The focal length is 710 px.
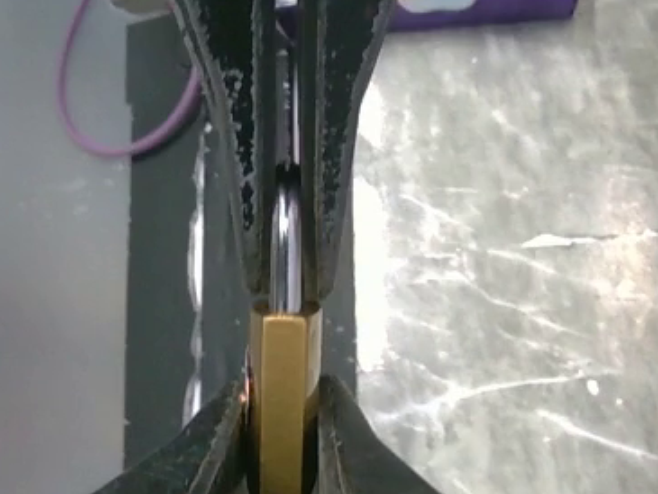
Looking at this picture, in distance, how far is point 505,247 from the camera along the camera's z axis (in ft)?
1.387

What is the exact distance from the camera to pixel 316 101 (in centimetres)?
10.7

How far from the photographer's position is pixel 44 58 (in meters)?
0.556

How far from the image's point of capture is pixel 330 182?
11.3 cm

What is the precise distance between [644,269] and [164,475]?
368 mm

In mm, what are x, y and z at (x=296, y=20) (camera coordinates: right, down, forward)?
(-5, -32, 102)

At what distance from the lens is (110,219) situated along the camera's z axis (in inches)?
19.65

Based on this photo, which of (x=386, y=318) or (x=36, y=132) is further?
(x=36, y=132)

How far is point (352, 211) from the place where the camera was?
456 mm

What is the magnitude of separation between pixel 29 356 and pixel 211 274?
0.484ft

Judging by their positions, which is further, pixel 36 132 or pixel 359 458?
pixel 36 132

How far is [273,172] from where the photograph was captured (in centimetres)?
11.3

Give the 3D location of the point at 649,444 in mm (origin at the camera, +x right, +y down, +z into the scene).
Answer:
(171, 105, 373)

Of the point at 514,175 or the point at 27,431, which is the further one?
the point at 27,431

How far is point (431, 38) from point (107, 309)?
0.924 feet

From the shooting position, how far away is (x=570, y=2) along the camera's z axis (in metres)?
0.433

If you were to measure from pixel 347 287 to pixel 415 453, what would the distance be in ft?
0.359

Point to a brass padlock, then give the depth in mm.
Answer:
[280, 406], 111 mm
